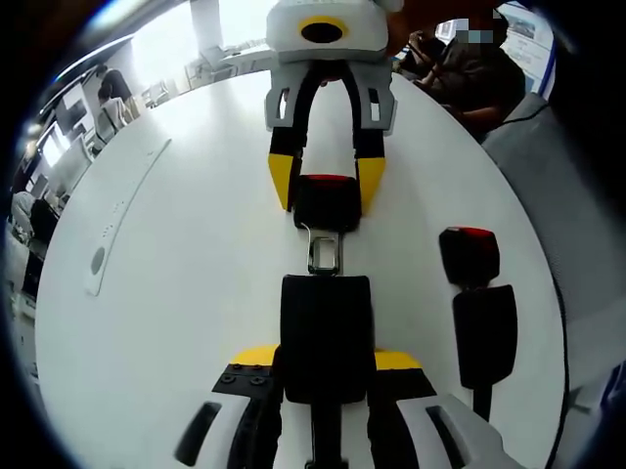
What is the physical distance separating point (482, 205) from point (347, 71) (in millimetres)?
211

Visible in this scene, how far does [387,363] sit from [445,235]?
119 mm

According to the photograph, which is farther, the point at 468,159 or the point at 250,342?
the point at 468,159

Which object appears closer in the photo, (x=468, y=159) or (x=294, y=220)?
(x=294, y=220)

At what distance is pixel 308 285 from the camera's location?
0.361 ft

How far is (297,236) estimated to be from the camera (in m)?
0.17

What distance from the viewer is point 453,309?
0.447 feet

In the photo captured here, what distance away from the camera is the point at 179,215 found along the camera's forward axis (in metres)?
0.18

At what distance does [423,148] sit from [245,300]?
28.6cm

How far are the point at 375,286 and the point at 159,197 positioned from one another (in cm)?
26.8

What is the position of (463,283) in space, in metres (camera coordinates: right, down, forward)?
(0.115, 0.028, 0.140)

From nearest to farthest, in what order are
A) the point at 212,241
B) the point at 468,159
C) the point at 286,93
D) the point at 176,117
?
1. the point at 286,93
2. the point at 212,241
3. the point at 468,159
4. the point at 176,117

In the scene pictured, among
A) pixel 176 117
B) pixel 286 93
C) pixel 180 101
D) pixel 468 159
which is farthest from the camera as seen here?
pixel 180 101

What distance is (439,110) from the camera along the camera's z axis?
33.1 centimetres

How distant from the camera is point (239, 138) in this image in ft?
0.81

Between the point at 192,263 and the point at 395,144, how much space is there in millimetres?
276

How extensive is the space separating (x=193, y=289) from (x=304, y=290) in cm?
10.6

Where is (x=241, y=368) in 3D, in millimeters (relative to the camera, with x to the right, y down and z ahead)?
(-36, 53, 76)

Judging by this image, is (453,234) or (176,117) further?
(176,117)

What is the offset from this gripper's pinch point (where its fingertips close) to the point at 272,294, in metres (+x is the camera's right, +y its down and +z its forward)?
(-0.040, -0.025, 0.032)

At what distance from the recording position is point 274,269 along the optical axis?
15.7 cm

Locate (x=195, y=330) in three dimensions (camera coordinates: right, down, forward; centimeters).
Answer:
(-9.9, 6.3, 13.1)

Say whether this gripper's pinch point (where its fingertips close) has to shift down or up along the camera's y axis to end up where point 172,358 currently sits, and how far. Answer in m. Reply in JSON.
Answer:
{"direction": "down", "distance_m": 0.029}

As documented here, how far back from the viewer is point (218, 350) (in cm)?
12.5

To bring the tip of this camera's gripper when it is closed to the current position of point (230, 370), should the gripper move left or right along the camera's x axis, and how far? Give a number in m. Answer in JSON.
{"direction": "left", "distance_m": 0.044}

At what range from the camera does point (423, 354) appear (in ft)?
0.41

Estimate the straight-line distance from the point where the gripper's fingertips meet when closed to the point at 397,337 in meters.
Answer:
0.05
